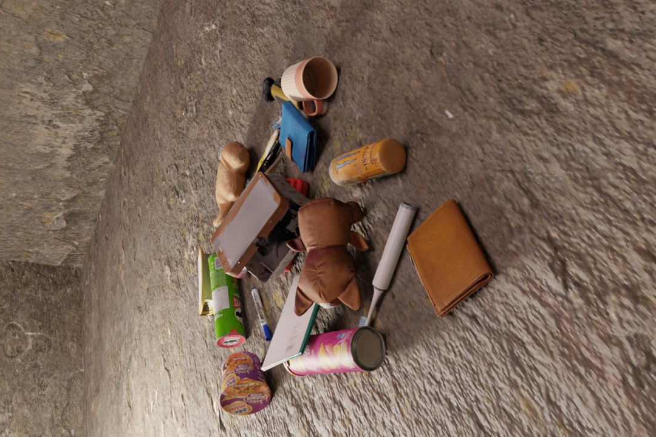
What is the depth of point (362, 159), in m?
0.917
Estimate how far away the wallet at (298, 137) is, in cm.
117.1
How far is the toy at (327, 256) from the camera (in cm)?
95.0
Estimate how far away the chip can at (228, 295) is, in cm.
137.1
